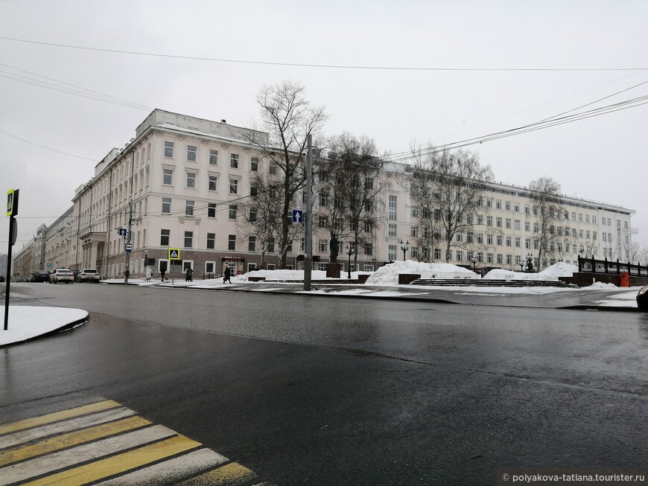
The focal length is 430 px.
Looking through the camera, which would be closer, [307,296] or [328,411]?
[328,411]

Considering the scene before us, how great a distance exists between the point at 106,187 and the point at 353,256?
46762 millimetres

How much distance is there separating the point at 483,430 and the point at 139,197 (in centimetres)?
6189

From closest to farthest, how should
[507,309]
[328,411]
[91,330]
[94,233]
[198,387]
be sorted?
[328,411], [198,387], [91,330], [507,309], [94,233]

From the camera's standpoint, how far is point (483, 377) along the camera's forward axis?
4.81 meters

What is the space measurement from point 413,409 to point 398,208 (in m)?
73.5

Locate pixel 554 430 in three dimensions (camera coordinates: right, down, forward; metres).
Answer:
(1.79, 1.45, 3.30)

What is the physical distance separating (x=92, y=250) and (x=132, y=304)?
68942 millimetres

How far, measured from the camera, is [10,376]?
5.43 m

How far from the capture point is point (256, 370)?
5.41m

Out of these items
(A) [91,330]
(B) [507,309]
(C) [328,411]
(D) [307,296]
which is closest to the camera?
(C) [328,411]

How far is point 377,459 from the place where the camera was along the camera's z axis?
2879mm

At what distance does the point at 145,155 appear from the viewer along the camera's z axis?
58688 millimetres

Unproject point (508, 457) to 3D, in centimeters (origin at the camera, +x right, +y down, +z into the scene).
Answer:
(125, 145, 288)

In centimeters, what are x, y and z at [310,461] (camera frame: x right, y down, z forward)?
(-9, 148, 288)

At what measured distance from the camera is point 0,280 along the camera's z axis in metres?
74.0

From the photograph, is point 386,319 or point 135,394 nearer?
point 135,394

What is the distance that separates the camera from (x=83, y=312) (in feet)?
38.9

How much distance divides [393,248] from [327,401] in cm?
6998

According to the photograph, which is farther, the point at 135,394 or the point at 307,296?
the point at 307,296

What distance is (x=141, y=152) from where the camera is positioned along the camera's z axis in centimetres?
6019

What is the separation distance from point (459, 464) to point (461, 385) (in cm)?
184

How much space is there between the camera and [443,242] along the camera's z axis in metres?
76.5
